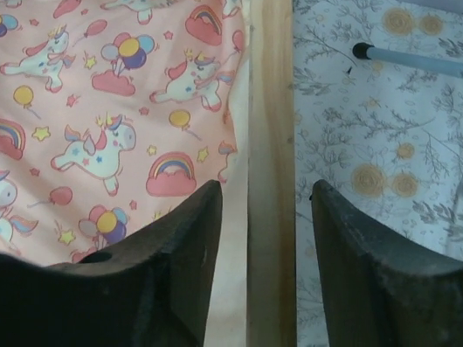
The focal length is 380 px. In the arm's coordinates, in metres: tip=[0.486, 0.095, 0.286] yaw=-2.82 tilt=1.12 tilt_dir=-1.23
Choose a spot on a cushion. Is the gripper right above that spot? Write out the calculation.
Cushion: at (65, 73)
Spot straight below the gripper: (266, 187)
Offset right in the picture ~ -0.151 m
Offset up in the picture ~ 0.095 m
Picture right, in the arm's axes = (cos(yaw), sin(yaw)) = (cos(-2.82), sin(-2.82)) = (-0.949, -0.316)
Picture up, in the arm's axes = (-sin(yaw), cos(yaw)) = (0.316, -0.949)
Move = offset right * picture right + offset up * picture up = -0.151 * (-0.949, -0.316) + 0.095 * (0.316, -0.949) = (0.173, -0.042) m
Goal = tip + move = (0.486, 0.095) + (0.173, -0.042) = (0.659, 0.053) m
Distance to move = sqrt(0.173**2 + (-0.042)**2) = 0.178 m
Lined up (within 0.02 m)? 0.178 >= 0.02, so no
